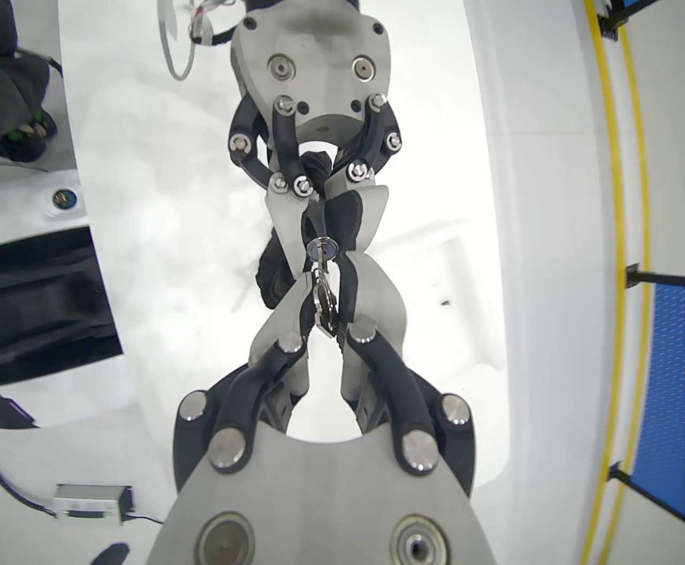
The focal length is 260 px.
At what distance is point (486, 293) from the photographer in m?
0.41

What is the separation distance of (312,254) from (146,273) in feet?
0.99

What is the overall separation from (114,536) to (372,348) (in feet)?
5.37

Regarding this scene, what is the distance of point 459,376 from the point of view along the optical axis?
17.29 inches

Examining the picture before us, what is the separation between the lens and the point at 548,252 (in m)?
1.24

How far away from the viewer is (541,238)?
1.22m

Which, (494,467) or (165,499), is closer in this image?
(494,467)

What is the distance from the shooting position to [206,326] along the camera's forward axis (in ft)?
1.15

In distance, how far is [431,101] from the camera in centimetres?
38.6

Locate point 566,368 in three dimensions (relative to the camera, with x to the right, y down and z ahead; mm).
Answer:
(1374, 553, 1370)

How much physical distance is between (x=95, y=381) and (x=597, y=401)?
2527mm

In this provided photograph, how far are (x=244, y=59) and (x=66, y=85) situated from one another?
14.75 inches

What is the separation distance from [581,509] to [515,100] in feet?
9.20

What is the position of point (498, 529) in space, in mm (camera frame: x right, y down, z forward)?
(1040, 1574, 1399)

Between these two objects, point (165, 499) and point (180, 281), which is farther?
point (165, 499)

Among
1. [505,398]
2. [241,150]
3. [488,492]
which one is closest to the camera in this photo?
[241,150]

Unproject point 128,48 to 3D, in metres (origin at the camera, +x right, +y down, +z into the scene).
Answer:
(-0.255, -0.285, 0.295)

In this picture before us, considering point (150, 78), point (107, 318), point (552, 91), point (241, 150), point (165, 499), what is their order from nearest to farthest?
point (241, 150)
point (150, 78)
point (107, 318)
point (165, 499)
point (552, 91)

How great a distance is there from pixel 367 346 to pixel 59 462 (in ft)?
4.83

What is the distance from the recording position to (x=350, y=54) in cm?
11.1

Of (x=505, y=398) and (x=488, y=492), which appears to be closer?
(x=505, y=398)

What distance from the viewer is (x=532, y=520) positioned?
4.820ft

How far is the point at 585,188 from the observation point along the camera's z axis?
1.26 meters
